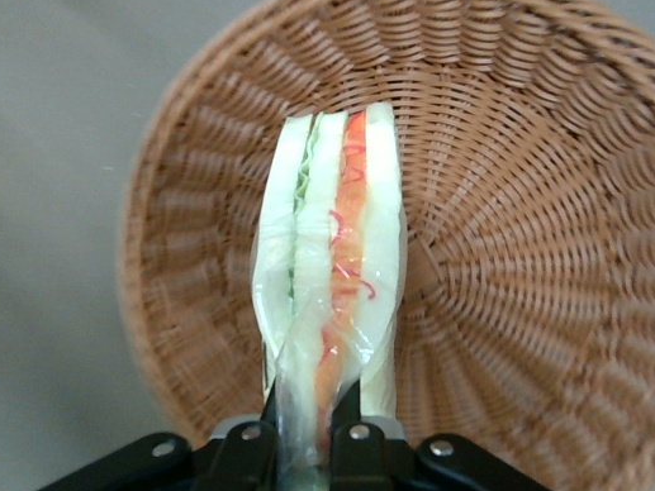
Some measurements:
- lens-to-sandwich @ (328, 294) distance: 15.0 centimeters.
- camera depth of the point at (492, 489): 9.5 centimeters.
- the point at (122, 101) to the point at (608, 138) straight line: 27.3 centimeters.
